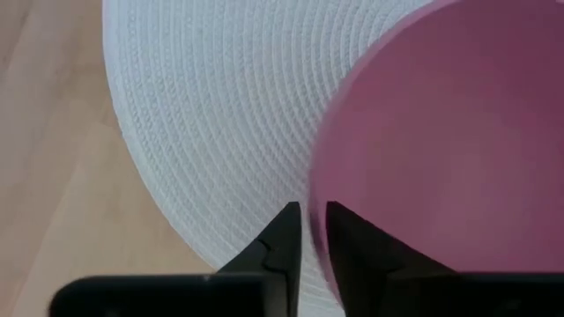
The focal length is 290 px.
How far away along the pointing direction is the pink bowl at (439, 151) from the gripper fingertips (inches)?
1.3 in
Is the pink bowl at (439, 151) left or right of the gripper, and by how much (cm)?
Right 6.3 cm
